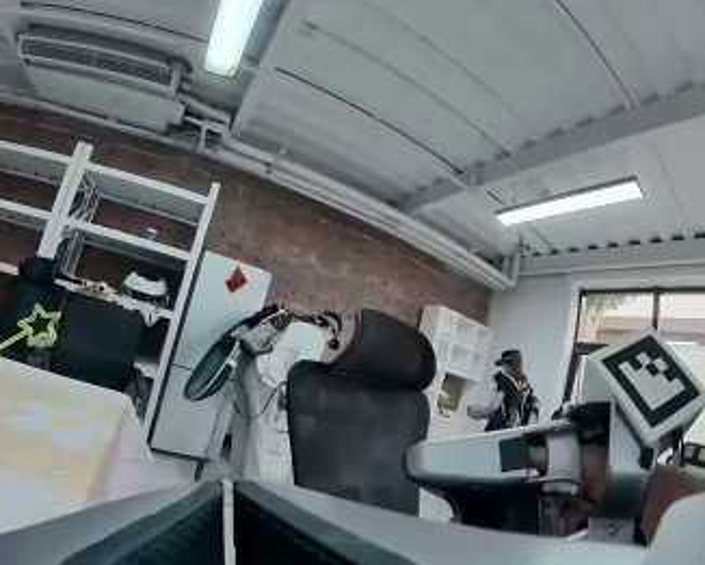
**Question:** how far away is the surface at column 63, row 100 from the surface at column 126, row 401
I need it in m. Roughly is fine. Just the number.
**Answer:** 2.9

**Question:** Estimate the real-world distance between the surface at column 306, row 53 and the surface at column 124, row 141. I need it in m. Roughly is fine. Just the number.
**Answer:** 1.7

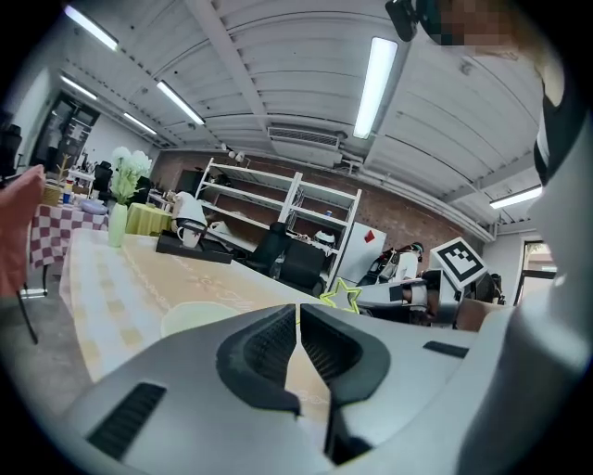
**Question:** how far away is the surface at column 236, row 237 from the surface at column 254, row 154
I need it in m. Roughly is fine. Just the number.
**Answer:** 2.0

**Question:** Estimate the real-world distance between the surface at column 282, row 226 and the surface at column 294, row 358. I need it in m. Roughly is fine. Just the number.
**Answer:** 1.6

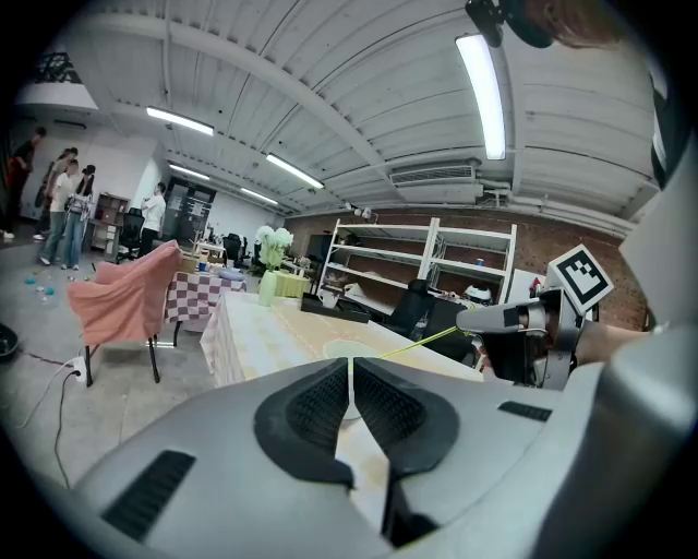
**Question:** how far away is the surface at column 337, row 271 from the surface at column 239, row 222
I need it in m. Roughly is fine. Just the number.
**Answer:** 4.1

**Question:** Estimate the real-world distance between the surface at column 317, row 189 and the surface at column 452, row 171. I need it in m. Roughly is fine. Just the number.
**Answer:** 3.1

